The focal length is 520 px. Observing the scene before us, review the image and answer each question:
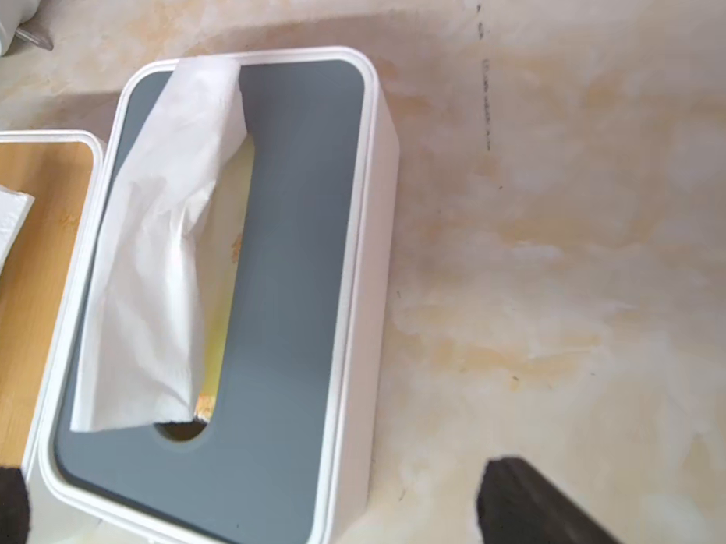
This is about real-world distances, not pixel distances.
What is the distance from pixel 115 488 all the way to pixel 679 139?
0.823ft

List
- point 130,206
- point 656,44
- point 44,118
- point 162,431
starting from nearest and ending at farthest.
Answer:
point 130,206 < point 162,431 < point 656,44 < point 44,118

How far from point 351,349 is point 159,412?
6.7 centimetres

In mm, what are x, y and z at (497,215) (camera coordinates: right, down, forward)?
(54, -24, 242)

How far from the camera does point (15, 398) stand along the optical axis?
8.06 inches

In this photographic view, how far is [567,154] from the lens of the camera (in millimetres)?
241

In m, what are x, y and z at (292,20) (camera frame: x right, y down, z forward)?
(-0.040, -0.133, 0.283)

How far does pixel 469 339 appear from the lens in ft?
0.772

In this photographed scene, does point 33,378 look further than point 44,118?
No

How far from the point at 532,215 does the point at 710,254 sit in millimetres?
59

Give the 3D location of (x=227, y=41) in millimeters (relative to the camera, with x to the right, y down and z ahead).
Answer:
(-80, -127, 290)

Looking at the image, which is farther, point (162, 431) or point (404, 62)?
point (404, 62)

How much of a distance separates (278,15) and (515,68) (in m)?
0.129

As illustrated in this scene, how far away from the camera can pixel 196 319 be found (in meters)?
0.172

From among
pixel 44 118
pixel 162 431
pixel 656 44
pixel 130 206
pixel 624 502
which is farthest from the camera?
pixel 44 118

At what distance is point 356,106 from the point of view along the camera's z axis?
200 mm

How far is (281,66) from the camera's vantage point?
209 millimetres

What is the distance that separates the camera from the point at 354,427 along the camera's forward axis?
0.198m

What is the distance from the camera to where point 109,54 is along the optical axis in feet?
1.010

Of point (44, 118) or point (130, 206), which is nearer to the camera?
point (130, 206)

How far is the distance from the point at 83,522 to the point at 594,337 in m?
0.244

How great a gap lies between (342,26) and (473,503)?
0.709ft

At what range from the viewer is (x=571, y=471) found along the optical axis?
0.221 meters
